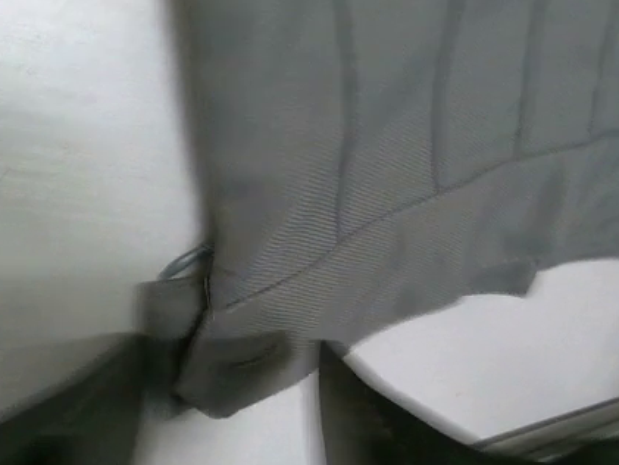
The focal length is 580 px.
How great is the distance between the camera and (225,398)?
160 mm

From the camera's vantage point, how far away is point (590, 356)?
346 millimetres

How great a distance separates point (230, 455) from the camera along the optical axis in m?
0.179

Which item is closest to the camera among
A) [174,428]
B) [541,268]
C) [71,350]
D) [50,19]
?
[50,19]

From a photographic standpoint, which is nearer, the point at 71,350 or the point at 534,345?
the point at 71,350

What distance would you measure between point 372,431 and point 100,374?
56 millimetres

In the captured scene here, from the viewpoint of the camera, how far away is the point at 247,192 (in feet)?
0.455

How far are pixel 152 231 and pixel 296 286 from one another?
46mm

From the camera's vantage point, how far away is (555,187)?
0.750 ft

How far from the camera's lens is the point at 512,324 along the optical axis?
0.873 ft

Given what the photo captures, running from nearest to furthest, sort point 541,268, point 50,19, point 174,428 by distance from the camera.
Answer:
point 50,19 → point 174,428 → point 541,268

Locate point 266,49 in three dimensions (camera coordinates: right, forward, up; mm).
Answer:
(-9, 127, 39)

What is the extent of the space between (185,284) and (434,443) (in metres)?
0.079

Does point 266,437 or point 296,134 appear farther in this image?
point 266,437

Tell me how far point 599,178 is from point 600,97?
0.040 meters

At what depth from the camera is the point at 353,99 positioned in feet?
0.499

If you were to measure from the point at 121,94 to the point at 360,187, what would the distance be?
0.074m

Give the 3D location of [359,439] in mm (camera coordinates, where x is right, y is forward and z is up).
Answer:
(7, 82, -30)

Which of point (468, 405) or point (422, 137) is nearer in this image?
point (422, 137)

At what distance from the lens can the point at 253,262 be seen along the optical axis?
0.482ft

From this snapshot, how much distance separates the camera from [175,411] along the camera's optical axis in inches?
6.18

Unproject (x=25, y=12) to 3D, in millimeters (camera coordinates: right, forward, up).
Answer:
(-49, 98, 38)

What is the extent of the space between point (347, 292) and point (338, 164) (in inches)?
1.62
